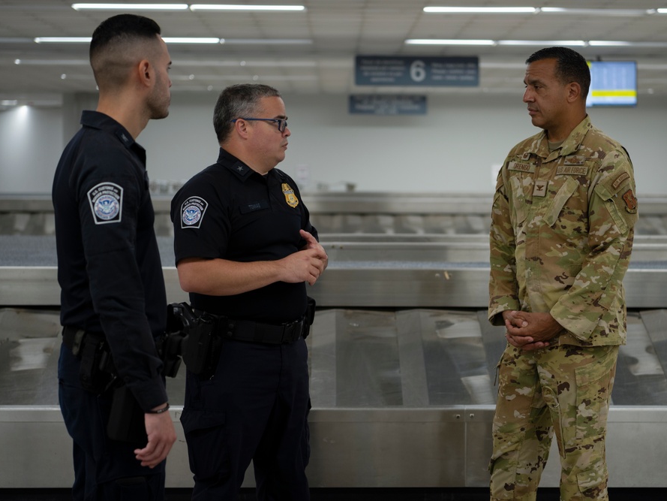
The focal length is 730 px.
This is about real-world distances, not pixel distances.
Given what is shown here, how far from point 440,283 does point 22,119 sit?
29234 millimetres

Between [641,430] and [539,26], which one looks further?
[539,26]

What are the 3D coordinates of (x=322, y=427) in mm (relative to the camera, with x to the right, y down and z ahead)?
(-44, 737, 3046)

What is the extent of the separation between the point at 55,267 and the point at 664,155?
920 inches

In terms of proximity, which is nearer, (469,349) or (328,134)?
(469,349)

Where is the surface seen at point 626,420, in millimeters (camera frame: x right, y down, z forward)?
(1207, 700, 2989)

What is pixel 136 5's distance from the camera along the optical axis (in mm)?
11102

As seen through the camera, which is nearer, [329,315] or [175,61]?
[329,315]

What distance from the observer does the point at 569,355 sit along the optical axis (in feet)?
7.52

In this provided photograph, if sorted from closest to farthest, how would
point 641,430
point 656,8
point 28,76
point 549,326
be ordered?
point 549,326 → point 641,430 → point 656,8 → point 28,76

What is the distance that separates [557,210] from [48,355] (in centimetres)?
239

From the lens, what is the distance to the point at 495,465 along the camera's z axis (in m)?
2.45

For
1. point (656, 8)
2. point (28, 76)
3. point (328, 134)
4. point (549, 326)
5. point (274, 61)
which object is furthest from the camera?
point (328, 134)

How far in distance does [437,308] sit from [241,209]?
5.32ft

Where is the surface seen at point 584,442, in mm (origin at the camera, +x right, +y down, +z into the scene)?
(781, 596, 2260)

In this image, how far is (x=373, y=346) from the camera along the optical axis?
11.4 feet

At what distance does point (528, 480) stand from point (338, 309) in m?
1.46

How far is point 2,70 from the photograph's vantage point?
18.7 metres

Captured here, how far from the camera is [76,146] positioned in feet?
5.66

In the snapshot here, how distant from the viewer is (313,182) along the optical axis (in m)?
23.1

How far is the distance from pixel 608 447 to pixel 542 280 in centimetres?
107

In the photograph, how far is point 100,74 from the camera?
1.77m

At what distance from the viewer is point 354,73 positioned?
15769 millimetres
